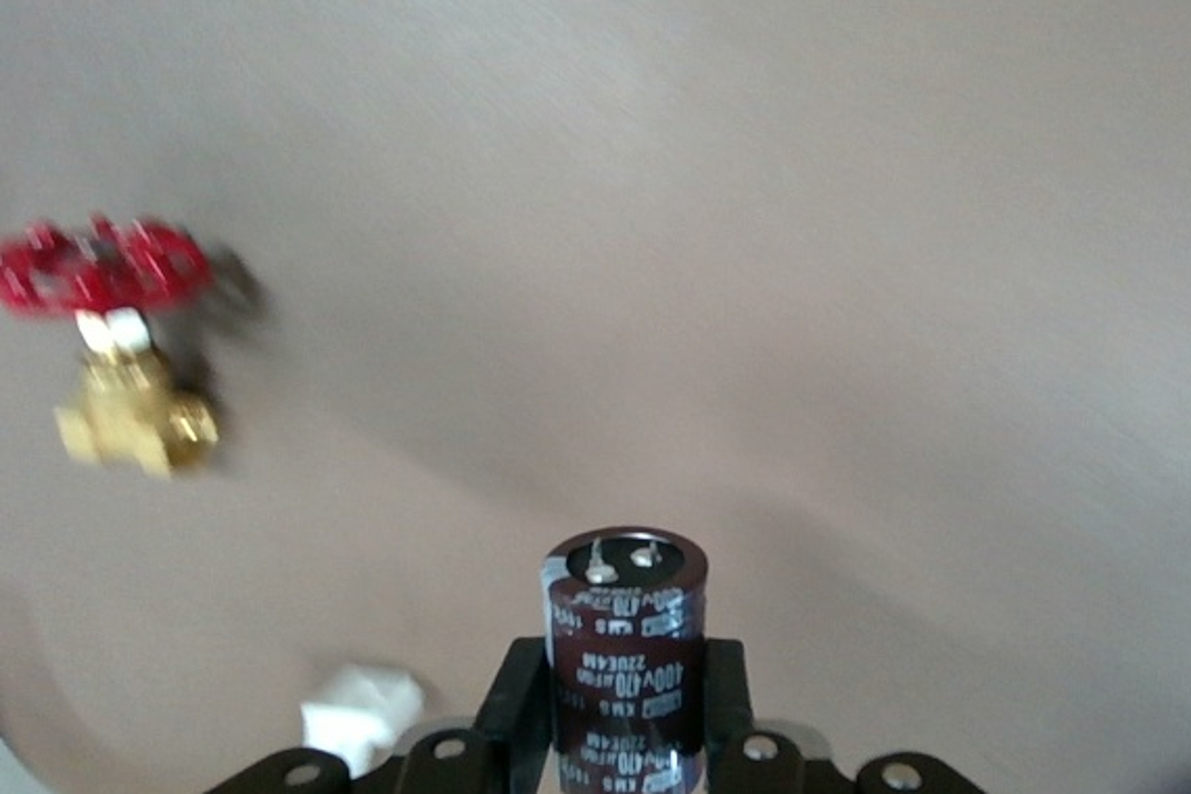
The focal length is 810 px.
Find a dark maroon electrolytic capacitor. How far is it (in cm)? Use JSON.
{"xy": [625, 650], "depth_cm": 13.6}
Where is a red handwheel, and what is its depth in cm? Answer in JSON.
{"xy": [118, 283], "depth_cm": 21.4}
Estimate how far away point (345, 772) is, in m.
0.11
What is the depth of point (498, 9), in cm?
22.5
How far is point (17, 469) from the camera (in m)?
0.27
